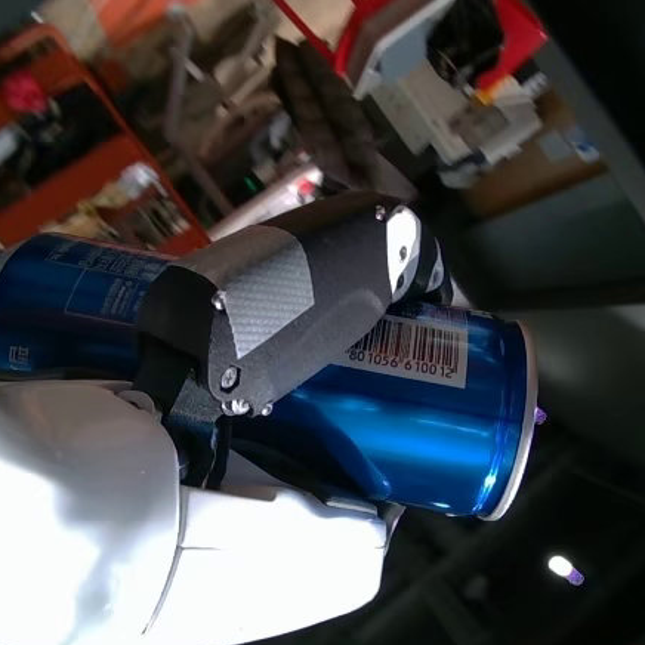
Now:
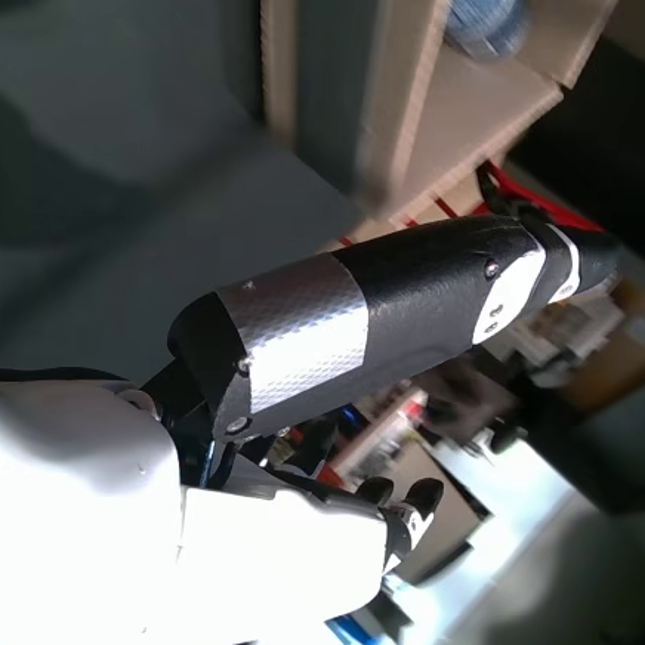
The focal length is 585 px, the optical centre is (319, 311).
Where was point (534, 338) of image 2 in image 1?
[451, 135]
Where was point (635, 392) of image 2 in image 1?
[530, 205]
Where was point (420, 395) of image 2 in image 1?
[315, 173]
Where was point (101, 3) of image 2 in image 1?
out of view
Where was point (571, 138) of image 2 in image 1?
out of view
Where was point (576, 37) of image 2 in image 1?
out of view
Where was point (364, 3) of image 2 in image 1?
out of view
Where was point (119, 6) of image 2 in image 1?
out of view
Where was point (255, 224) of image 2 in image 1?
out of view
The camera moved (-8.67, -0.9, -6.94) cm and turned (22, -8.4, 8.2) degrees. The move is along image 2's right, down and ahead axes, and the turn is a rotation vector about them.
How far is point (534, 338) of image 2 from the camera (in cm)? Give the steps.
Match in image 1: (451, 135)
Lens distortion: small
Corrected for the turn = (451, 135) rotated by (-22, 8.4, -8.2) degrees = (526, 339)
Disparity in x = 526 - 534 = -8 px, too small to triangulate
Estimated depth: about 399.4 cm
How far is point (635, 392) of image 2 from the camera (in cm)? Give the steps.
Match in image 1: (530, 205)
Lens distortion: small
Corrected for the turn = (530, 205) rotated by (-22, 8.4, -8.2) degrees = (630, 395)
Disparity in x = 630 - 635 = -5 px, too small to triangulate
Estimated depth: about 405.6 cm
